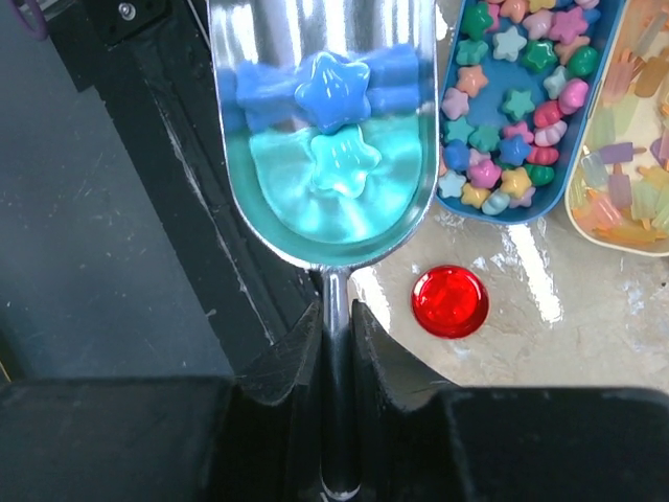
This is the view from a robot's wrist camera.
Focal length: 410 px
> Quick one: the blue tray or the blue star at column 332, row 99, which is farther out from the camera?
blue tray
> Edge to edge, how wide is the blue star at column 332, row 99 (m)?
0.02
